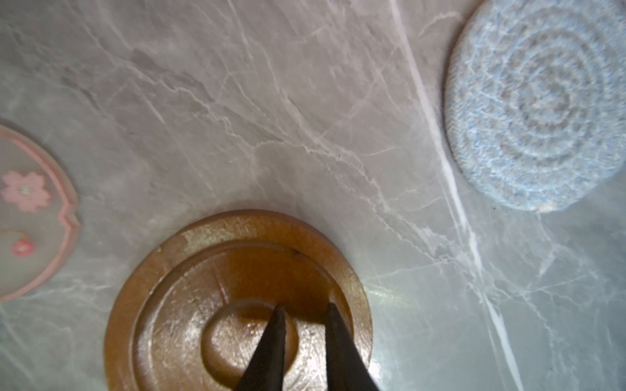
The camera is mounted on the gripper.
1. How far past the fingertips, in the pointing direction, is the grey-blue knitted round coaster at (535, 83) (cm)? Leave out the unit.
5.0
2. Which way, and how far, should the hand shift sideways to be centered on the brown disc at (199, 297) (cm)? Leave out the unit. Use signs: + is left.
4.2
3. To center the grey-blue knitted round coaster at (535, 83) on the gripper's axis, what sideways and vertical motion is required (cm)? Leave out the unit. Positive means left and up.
-10.9, 8.4
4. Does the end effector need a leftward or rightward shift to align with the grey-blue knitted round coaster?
right
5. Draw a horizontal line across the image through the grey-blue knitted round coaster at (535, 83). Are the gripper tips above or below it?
below
